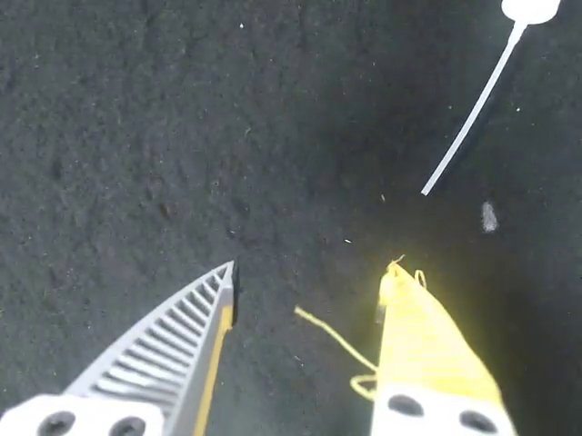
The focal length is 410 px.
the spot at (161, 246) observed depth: 23.1 cm
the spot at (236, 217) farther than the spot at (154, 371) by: 13.9 cm
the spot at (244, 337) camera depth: 21.9 cm
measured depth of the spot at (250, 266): 22.1 cm
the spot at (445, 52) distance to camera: 21.5 cm
